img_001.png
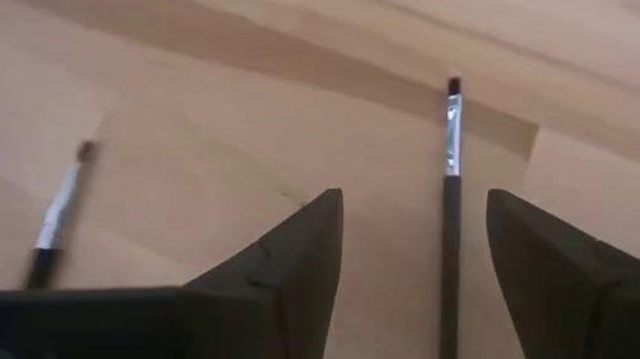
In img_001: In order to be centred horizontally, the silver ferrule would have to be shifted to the left.
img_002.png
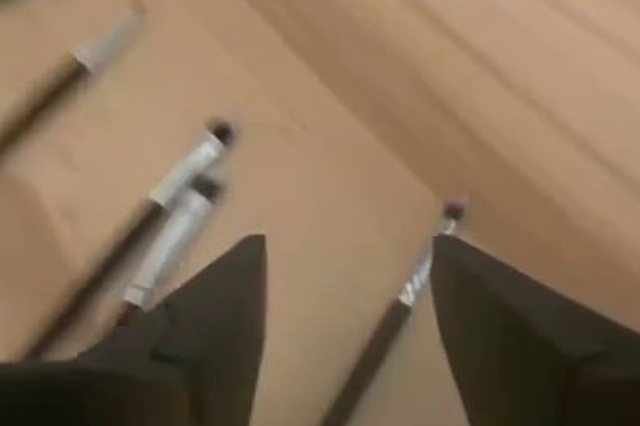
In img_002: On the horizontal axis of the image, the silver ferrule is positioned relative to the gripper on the left.
